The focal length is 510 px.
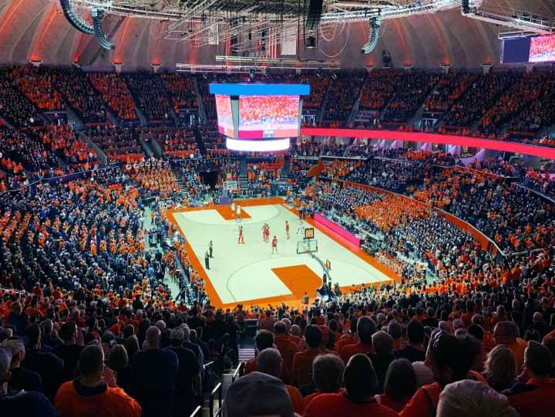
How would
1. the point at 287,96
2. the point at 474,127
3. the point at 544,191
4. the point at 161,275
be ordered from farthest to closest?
the point at 474,127
the point at 287,96
the point at 544,191
the point at 161,275

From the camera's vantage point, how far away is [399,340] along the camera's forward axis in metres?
7.48

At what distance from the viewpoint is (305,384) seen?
5.88m

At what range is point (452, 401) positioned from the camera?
248 cm

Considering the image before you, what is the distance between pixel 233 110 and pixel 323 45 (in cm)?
2363

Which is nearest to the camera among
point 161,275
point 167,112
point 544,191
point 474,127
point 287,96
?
point 161,275

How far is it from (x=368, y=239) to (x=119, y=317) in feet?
64.6

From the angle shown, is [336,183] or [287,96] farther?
[336,183]

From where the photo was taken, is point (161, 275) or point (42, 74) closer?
point (161, 275)

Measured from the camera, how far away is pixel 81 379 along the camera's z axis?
3.83 meters

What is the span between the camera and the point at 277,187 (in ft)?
143

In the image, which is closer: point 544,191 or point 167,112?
point 544,191

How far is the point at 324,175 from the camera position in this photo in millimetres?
43462

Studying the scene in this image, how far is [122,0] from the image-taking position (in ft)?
103

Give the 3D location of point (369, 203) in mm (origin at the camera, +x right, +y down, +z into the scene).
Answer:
(6243, -341, 34882)

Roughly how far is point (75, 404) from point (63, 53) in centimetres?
4827

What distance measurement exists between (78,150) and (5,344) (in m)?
35.6

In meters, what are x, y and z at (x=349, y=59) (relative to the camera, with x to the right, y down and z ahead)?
(7.63, -15.71, 54.45)

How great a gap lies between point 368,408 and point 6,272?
17038 mm

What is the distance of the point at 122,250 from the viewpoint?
24.3 m

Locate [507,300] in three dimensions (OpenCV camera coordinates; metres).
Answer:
(5.81, 2.31, 13.01)

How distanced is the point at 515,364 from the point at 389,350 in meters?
1.52

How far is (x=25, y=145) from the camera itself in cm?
3437
